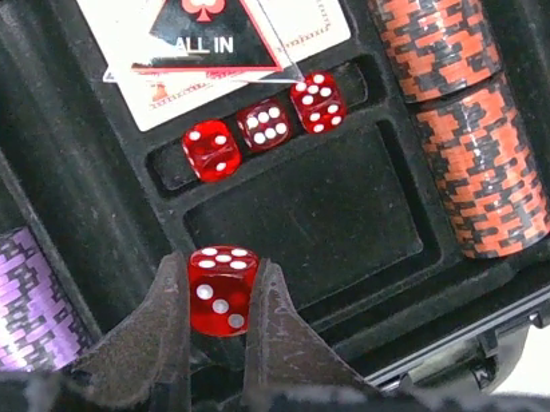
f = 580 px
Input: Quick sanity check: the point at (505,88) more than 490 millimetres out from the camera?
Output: No.
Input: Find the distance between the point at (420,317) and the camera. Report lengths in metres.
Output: Around 0.238 metres.
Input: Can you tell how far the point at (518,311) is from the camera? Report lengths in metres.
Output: Around 0.234 metres.
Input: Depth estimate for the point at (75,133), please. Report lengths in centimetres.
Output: Around 23.1 centimetres.
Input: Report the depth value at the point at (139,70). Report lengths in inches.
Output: Around 7.9 inches.
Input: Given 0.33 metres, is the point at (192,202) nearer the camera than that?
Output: Yes.
